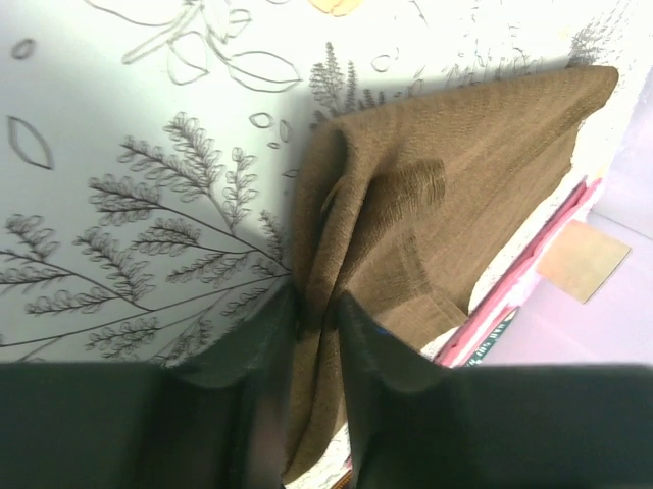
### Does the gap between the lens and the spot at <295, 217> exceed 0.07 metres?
Yes.

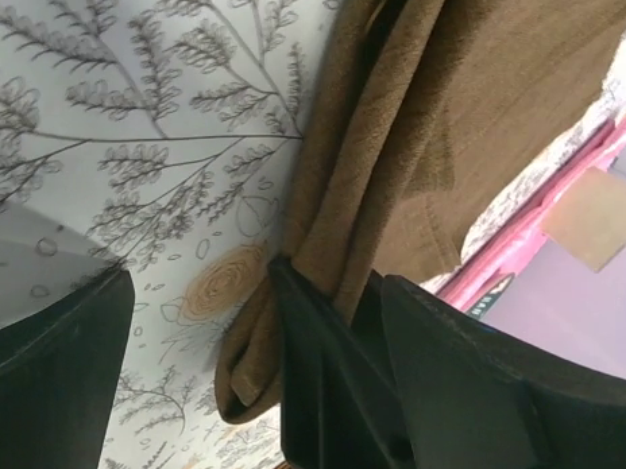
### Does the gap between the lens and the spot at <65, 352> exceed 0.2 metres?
No.

